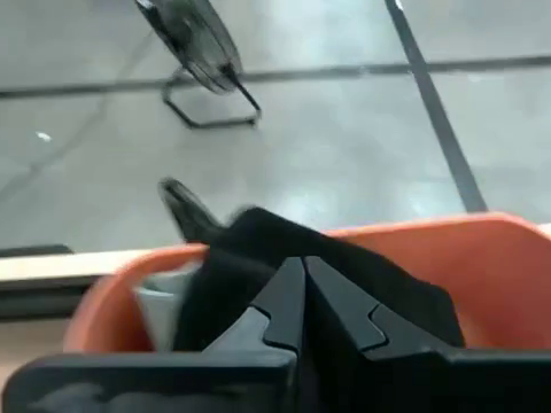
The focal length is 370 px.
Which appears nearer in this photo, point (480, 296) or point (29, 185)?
point (480, 296)

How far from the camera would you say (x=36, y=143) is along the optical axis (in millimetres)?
1486

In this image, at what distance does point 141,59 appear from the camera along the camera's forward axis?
178.4 centimetres

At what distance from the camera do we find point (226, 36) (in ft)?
4.04

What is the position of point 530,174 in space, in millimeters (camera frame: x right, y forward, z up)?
(919, 1335, 114)

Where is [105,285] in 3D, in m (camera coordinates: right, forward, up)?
(-0.070, 0.152, -0.032)

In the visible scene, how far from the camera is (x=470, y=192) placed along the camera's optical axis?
1300 mm

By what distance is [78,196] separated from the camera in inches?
52.29

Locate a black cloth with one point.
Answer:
(277,246)

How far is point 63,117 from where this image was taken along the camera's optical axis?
1.57 meters

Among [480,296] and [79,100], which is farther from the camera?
[79,100]

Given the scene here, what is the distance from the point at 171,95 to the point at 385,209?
40.34 inches

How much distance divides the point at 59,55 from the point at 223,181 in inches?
47.27

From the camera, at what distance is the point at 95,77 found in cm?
171.5

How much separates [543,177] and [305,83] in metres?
0.99

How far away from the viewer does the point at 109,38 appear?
74.59 inches

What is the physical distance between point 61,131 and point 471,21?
199.3cm

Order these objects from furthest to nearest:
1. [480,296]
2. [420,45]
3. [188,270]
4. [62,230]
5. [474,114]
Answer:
1. [420,45]
2. [474,114]
3. [62,230]
4. [480,296]
5. [188,270]
